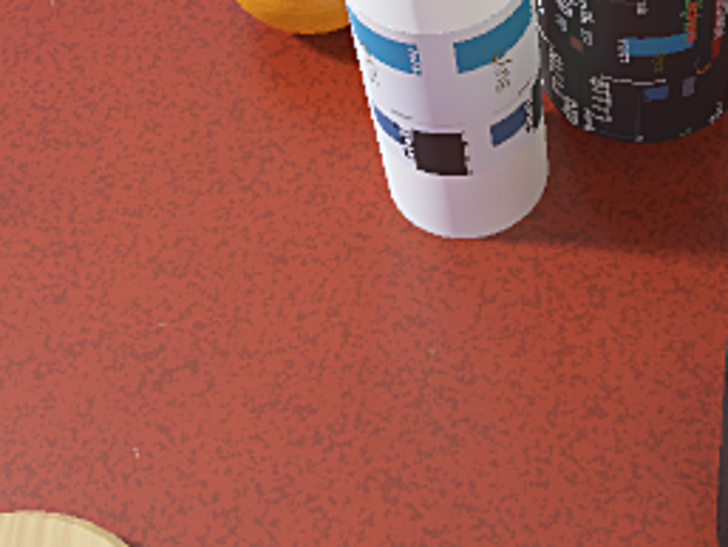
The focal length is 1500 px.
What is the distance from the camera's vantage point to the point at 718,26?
0.503m

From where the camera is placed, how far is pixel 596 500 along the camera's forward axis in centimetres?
48.7

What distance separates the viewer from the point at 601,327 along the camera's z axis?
519mm

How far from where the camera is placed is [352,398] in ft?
1.707

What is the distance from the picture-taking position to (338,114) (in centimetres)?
58.5

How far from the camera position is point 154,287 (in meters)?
0.556
